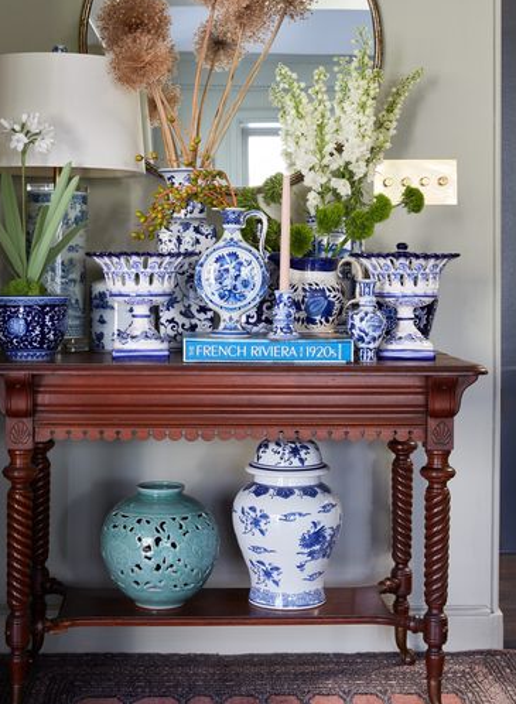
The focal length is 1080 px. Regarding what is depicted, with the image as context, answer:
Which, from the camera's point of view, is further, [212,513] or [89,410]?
[212,513]

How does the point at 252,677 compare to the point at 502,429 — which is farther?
the point at 502,429

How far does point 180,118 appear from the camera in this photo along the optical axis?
2.72 metres

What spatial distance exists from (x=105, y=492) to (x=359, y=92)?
1.21 meters

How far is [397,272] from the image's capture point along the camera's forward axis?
241 cm

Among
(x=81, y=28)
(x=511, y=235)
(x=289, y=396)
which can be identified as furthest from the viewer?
(x=511, y=235)

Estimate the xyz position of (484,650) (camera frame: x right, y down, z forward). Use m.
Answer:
(0.59, 0.78, 2.86)

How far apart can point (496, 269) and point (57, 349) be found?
3.98 ft

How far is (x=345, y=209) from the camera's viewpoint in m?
2.55

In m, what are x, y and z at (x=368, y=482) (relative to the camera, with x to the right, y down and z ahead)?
(0.29, 0.35, 2.87)

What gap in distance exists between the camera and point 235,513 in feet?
8.47

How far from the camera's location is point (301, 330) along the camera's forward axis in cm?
249

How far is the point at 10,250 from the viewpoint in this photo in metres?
2.37

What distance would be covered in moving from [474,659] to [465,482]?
1.47ft

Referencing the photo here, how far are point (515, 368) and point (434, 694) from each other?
1796 millimetres

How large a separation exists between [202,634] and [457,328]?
3.41 ft

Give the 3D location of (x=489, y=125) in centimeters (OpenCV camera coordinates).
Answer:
(61, -60, 283)

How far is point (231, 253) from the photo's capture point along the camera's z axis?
7.74ft

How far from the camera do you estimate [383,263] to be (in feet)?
7.88

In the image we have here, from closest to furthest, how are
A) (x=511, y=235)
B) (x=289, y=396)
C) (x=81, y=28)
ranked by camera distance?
(x=289, y=396) < (x=81, y=28) < (x=511, y=235)

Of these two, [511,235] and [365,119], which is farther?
[511,235]

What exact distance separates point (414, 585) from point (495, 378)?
591mm

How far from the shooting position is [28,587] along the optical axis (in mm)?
2357
